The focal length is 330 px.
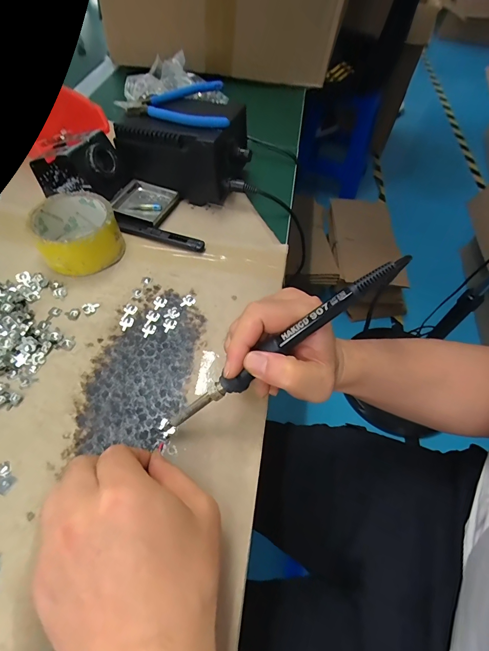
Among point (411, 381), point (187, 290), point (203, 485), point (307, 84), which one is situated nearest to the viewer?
point (203, 485)

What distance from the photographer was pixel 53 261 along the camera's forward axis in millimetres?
349

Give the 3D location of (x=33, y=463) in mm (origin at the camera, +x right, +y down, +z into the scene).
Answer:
(-163, 106, 256)

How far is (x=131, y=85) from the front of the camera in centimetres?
57.8

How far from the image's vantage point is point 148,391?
0.296 metres

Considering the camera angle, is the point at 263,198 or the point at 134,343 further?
the point at 263,198

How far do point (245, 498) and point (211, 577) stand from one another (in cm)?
7.7

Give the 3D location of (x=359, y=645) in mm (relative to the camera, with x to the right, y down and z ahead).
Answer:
(113, 314, 326)

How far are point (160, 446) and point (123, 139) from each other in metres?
0.363

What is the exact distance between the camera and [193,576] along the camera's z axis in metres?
0.166

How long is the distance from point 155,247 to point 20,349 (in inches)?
6.95

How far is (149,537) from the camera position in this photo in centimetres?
16.3

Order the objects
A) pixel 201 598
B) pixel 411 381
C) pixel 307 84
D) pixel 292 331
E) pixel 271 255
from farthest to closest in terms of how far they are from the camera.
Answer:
pixel 307 84
pixel 271 255
pixel 411 381
pixel 292 331
pixel 201 598

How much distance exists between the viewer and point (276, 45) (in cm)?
72.1

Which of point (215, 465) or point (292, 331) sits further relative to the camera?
point (215, 465)

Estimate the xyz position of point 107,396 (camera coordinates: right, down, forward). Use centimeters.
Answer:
(-12.0, 6.3, 29.1)

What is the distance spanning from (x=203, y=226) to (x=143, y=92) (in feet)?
1.077

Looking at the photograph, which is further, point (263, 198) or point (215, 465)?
point (263, 198)

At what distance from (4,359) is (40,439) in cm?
8.7

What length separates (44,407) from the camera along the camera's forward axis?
0.928ft

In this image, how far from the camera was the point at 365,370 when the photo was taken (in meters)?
0.294

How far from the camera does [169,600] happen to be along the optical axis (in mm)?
154

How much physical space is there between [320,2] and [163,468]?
0.753 meters
